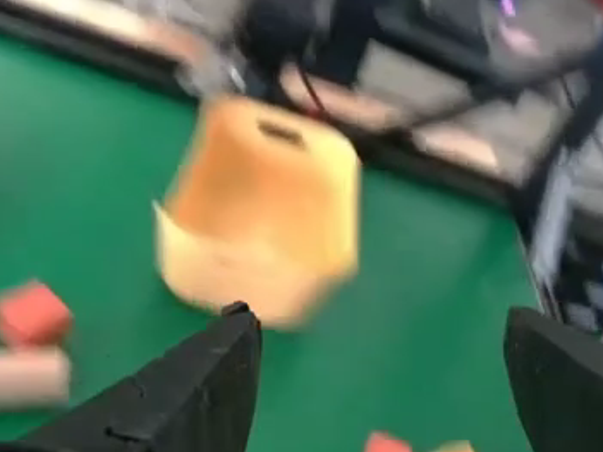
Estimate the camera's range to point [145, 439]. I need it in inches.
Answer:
2.3 in
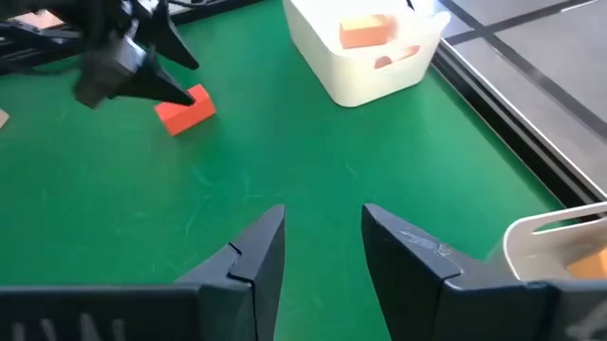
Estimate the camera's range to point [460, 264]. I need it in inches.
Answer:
2.6 in
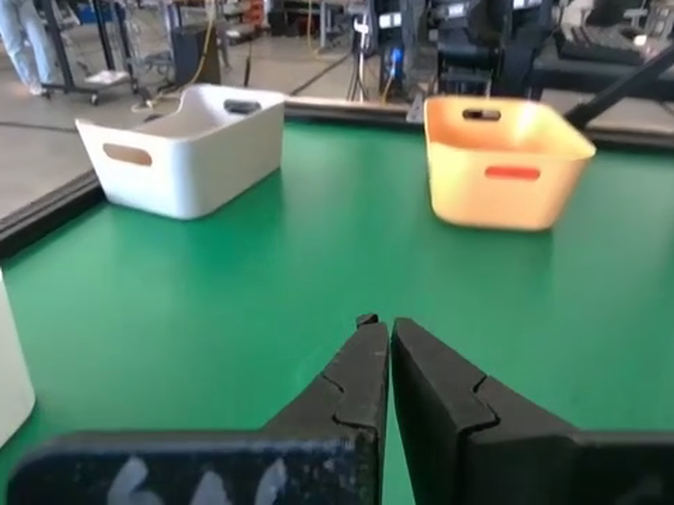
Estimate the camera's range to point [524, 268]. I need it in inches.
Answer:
15.7 in
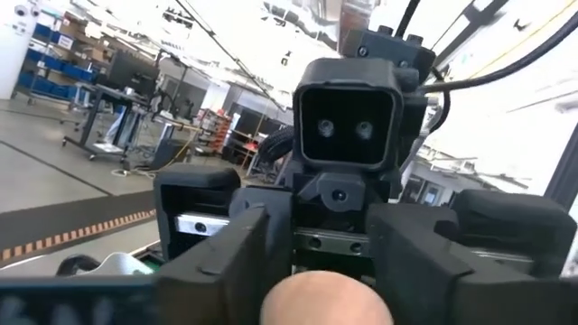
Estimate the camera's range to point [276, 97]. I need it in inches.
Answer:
215.1 in
